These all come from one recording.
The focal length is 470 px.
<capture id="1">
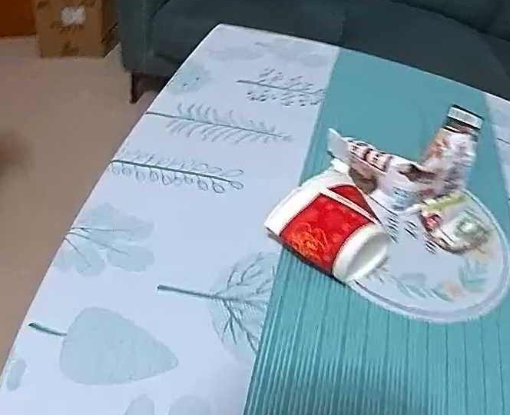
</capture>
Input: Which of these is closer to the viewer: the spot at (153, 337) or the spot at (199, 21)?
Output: spot at (153, 337)
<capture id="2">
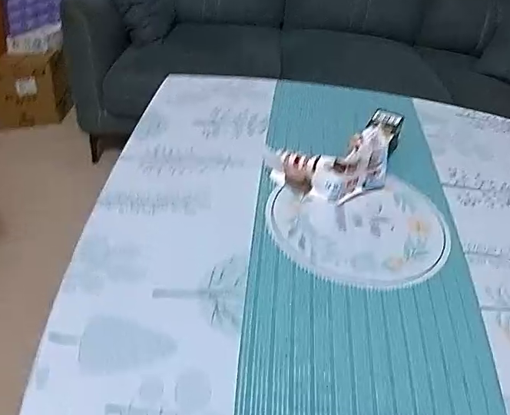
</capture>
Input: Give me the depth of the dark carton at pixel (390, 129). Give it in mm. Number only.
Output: 583
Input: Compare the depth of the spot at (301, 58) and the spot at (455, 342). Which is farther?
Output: spot at (301, 58)
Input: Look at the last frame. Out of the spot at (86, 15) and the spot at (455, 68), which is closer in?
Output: spot at (86, 15)
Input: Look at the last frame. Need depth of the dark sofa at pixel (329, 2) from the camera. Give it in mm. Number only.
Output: 1831
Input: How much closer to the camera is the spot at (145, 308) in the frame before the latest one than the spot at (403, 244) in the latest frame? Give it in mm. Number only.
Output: 149
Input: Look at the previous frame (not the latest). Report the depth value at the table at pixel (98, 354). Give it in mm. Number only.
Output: 307
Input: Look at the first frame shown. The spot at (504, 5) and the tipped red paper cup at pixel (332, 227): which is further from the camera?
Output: spot at (504, 5)
